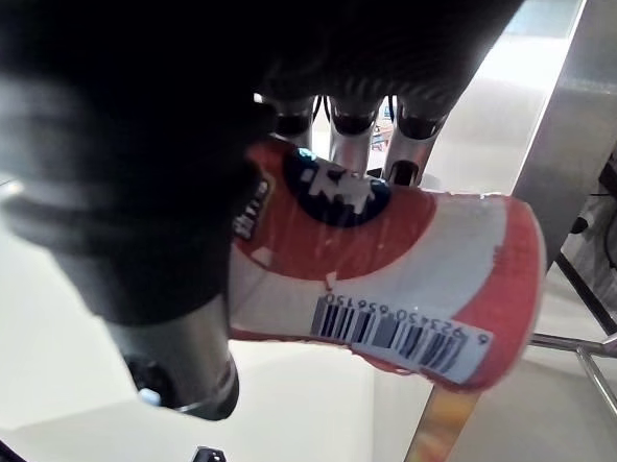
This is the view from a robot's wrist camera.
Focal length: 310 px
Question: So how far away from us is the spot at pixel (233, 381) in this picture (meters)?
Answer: 0.084

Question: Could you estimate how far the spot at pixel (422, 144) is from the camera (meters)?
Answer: 0.126

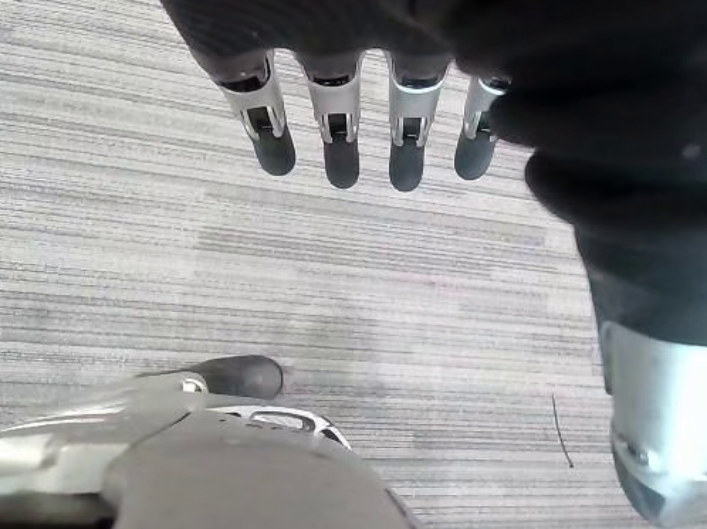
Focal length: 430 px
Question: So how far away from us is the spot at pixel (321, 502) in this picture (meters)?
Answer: 0.111

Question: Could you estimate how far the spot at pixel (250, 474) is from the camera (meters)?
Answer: 0.120

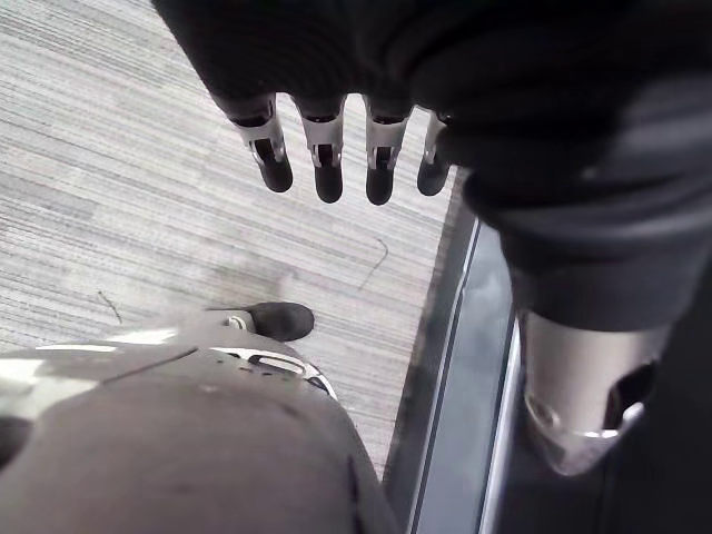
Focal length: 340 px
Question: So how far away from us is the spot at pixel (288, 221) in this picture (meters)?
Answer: 0.595

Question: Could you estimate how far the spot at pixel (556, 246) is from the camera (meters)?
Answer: 0.061

